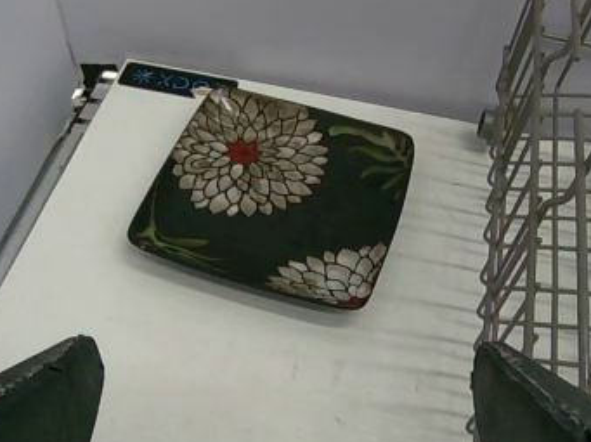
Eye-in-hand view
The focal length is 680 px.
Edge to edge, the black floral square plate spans 7.6 inches.
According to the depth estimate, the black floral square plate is 22.1 inches from the camera.
